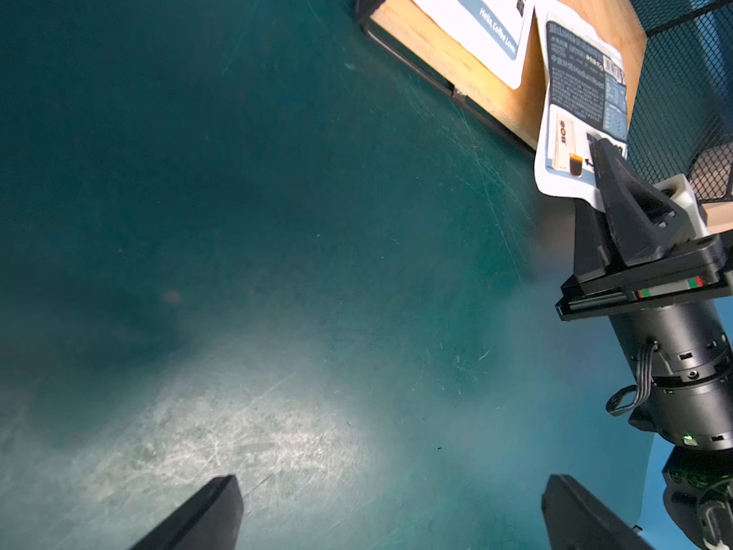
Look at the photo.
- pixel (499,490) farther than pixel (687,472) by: 3 in
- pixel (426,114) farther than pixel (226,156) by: 2 in
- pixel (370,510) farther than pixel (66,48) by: 3 in
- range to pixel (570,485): 3 in
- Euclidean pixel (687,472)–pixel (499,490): 5 in
